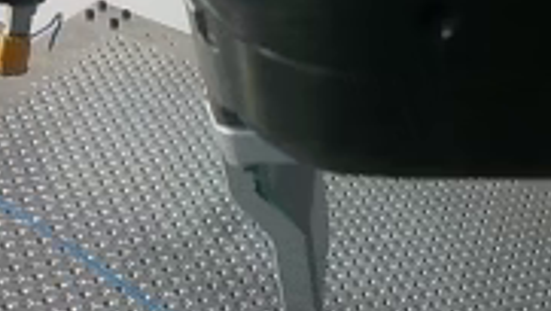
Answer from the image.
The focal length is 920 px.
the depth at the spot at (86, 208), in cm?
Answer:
Looks like 84.3cm.
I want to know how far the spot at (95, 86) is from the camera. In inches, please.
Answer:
I'd say 40.1in.
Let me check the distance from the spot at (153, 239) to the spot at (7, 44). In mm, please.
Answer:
Approximately 198mm.
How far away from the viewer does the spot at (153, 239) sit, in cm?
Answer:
That's 82.4cm.
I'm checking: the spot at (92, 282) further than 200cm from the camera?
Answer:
No
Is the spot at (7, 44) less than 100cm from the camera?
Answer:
Yes
